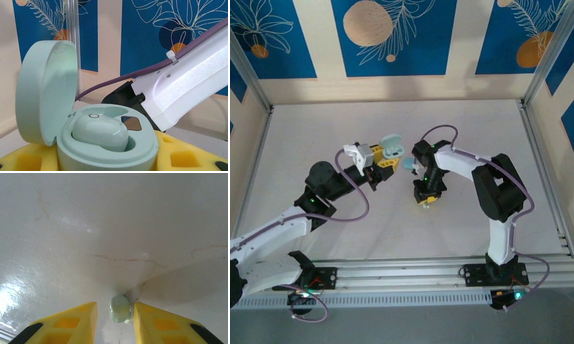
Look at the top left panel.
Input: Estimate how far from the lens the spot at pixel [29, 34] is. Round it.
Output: 65 cm
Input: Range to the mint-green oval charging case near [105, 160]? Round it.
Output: 6 cm
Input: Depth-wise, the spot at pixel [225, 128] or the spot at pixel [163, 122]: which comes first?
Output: the spot at pixel [163, 122]
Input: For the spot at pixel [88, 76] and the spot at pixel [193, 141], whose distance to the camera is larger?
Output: the spot at pixel [88, 76]
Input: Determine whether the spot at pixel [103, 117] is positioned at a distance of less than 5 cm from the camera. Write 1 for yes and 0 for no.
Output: 0
